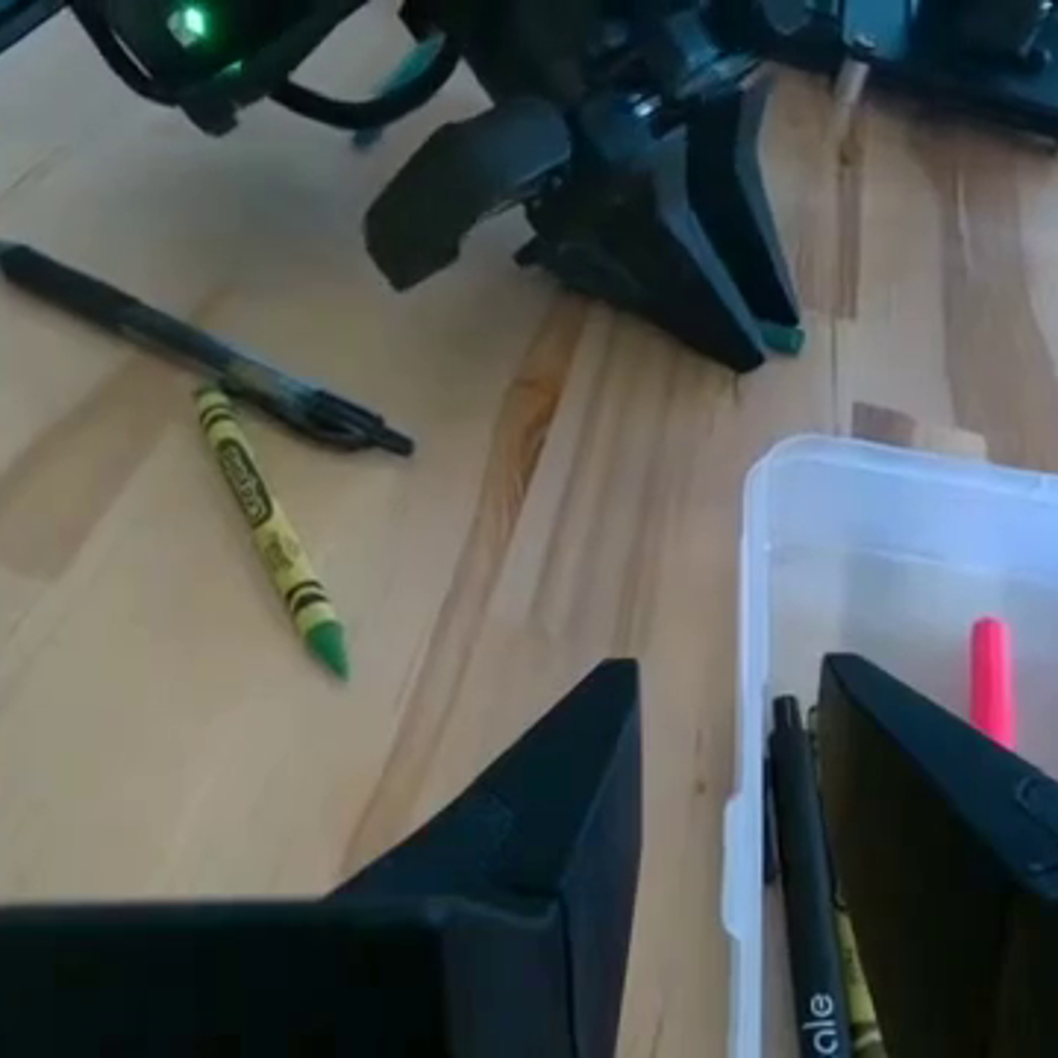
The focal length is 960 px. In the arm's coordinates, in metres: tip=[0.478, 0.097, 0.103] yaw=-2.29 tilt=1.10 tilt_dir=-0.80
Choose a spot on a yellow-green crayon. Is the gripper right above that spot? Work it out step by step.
Yellow-green crayon: at (280, 548)
Where the gripper would land: (605, 976)
Error right in the image: about -0.079 m
Error up in the image: about 0.085 m
Image right, in the arm's axes = (cos(yaw), sin(yaw)) = (cos(-2.29), sin(-2.29)) = (-0.659, -0.752)
Image up, in the arm's axes = (-sin(yaw), cos(yaw)) = (0.752, -0.659)
Move = error right * image right + error up * image up = -0.079 * (-0.659, -0.752) + 0.085 * (0.752, -0.659) = (0.116, 0.003) m
Target = tip + move = (0.478, 0.097) + (0.116, 0.003) = (0.594, 0.100) m
Length of the move = sqrt(0.116^2 + 0.003^2) = 0.116 m
Lined up (within 0.02 m)? 0.116 >= 0.02, so no
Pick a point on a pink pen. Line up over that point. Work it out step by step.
Pink pen: at (991, 674)
Where the gripper would land: (605, 976)
Error right in the image: about 0.091 m
Error up in the image: about 0.072 m
Image right, in the arm's axes = (cos(yaw), sin(yaw)) = (cos(-2.29), sin(-2.29)) = (-0.659, -0.752)
Image up, in the arm's axes = (-sin(yaw), cos(yaw)) = (0.752, -0.659)
Move = error right * image right + error up * image up = 0.091 * (-0.659, -0.752) + 0.072 * (0.752, -0.659) = (-0.006, -0.116) m
Target = tip + move = (0.478, 0.097) + (-0.006, -0.116) = (0.472, -0.019) m
Length of the move = sqrt((-0.006)^2 + (-0.116)^2) = 0.116 m
Lined up to begin with (within 0.02 m)? 0.116 >= 0.02, so no
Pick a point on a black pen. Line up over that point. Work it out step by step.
Black pen: at (339, 424)
Where the gripper would land: (605, 976)
Error right in the image: about -0.075 m
Error up in the image: about 0.127 m
Image right, in the arm's axes = (cos(yaw), sin(yaw)) = (cos(-2.29), sin(-2.29)) = (-0.659, -0.752)
Image up, in the arm's axes = (-sin(yaw), cos(yaw)) = (0.752, -0.659)
Move = error right * image right + error up * image up = -0.075 * (-0.659, -0.752) + 0.127 * (0.752, -0.659) = (0.145, -0.027) m
Target = tip + move = (0.478, 0.097) + (0.145, -0.027) = (0.623, 0.070) m
Length of the move = sqrt(0.145^2 + (-0.027)^2) = 0.147 m
Lined up to begin with (within 0.02 m)? 0.147 >= 0.02, so no
